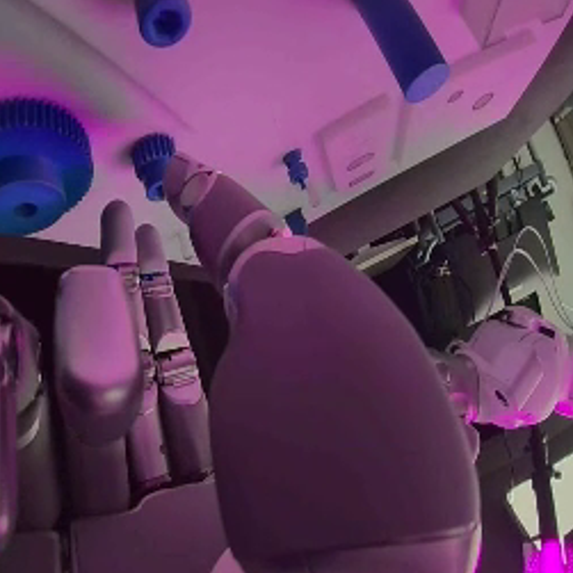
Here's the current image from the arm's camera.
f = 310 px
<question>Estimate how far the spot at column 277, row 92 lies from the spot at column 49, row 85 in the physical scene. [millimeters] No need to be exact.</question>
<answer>97</answer>
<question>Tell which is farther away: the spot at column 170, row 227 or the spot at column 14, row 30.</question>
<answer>spot at column 170, row 227</answer>
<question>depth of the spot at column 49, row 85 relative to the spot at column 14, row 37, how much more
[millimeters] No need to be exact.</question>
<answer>21</answer>
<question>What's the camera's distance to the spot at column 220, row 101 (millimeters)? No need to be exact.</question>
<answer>122</answer>
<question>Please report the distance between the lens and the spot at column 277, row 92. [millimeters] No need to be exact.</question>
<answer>134</answer>
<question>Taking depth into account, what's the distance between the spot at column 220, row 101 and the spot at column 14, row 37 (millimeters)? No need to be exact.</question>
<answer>83</answer>
